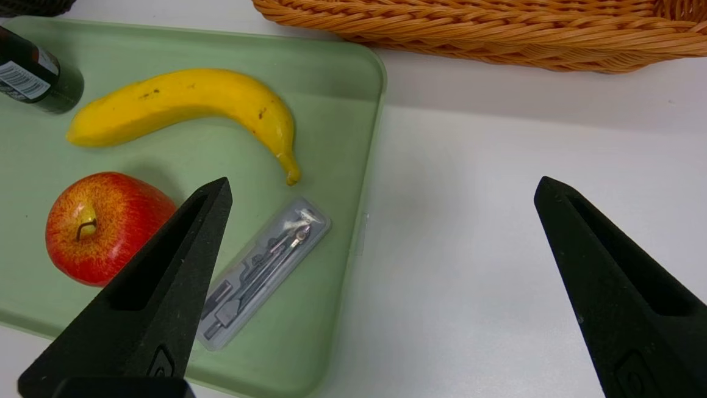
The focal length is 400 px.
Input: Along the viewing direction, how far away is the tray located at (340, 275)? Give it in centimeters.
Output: 28.2 cm
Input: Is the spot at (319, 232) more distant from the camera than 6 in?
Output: yes
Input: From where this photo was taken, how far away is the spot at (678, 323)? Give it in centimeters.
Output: 7.0 cm
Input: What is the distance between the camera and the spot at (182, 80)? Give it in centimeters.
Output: 29.6 cm
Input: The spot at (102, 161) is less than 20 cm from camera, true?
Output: no
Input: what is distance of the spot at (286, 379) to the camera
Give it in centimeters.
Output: 27.3 cm
